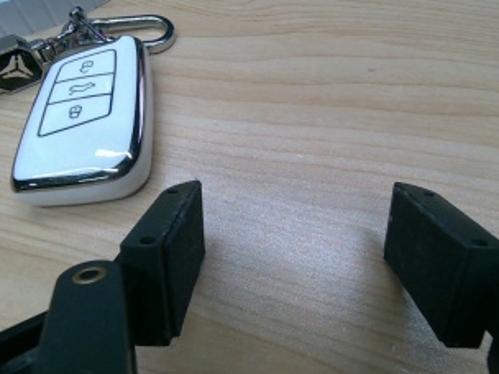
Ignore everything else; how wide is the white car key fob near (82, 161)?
3.8 cm
